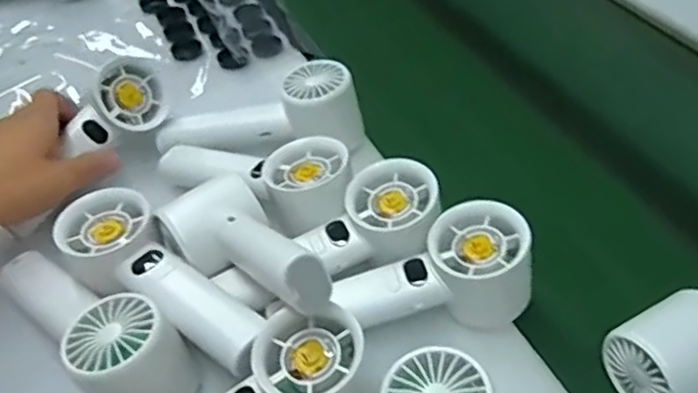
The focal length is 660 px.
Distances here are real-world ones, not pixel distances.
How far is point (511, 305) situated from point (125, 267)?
23.1 cm

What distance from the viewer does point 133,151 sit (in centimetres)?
56.7

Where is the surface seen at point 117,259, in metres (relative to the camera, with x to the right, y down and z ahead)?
(-0.137, 0.038, 0.393)

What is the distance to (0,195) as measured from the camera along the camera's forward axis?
408mm

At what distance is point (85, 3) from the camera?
757 mm

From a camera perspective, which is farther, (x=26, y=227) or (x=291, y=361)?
(x=26, y=227)

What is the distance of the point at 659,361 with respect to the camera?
34.4 cm

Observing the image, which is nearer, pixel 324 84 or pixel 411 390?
pixel 411 390

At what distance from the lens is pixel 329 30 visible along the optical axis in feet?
3.923

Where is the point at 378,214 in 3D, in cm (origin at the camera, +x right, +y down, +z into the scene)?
(1.9, 1.1, 41.0)

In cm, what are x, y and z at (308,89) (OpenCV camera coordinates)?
(-3.0, -7.9, 49.3)

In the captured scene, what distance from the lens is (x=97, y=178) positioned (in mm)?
464

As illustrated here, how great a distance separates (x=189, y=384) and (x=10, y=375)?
12.0 centimetres

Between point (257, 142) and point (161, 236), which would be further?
point (257, 142)

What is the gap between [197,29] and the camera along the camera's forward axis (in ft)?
2.212

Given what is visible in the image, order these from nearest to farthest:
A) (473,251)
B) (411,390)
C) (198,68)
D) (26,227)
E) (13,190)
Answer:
(411,390), (473,251), (13,190), (26,227), (198,68)

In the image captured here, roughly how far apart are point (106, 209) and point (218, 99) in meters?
0.194

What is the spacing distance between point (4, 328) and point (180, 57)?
0.315 m

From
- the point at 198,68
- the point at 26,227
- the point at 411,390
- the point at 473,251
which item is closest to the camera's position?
the point at 411,390

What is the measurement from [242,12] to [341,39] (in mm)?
506

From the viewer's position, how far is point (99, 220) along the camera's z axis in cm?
41.7

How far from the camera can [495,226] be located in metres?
0.384
